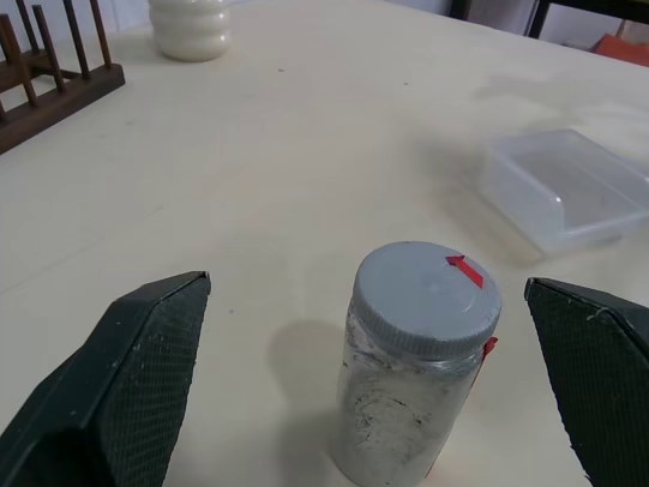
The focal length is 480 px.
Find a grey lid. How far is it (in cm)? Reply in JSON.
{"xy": [420, 306], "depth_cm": 15.1}
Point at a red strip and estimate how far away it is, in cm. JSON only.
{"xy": [460, 262], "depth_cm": 16.7}
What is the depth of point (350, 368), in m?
0.173
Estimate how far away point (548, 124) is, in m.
0.526
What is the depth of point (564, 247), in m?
0.355
